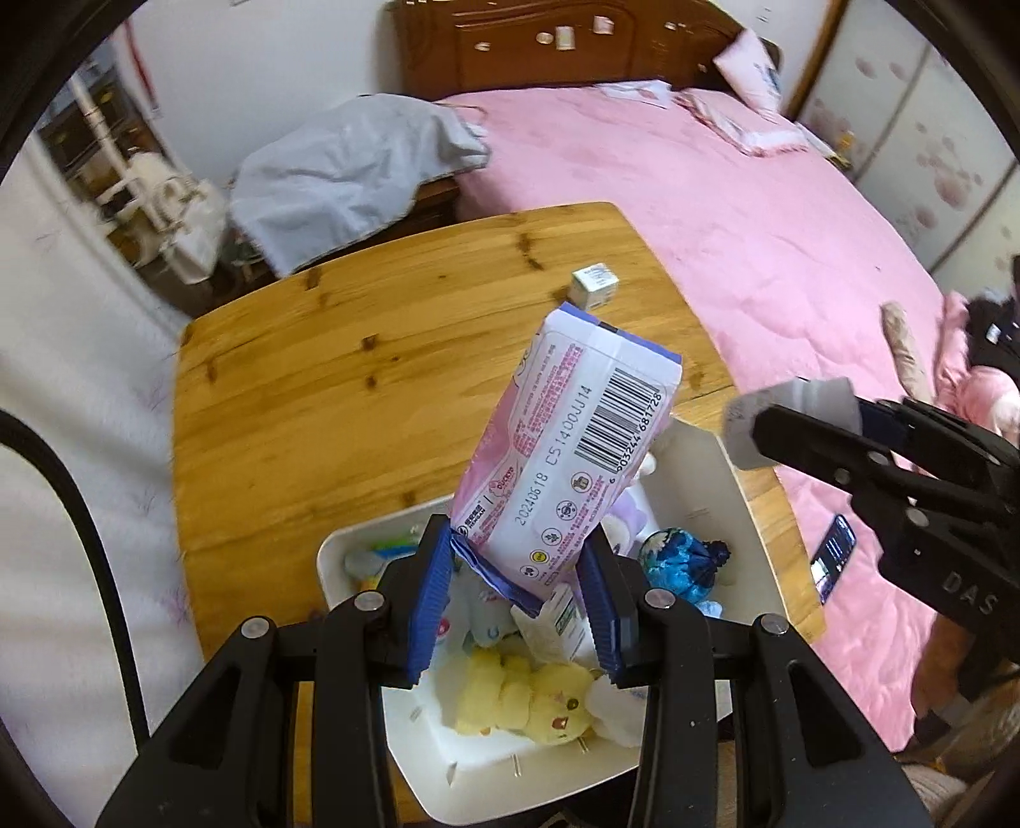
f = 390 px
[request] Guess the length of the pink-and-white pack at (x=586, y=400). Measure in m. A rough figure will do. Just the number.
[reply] 0.07
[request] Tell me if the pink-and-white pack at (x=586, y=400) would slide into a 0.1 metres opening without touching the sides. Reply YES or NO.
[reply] YES.
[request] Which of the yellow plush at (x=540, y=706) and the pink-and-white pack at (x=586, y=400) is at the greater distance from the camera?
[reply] yellow plush
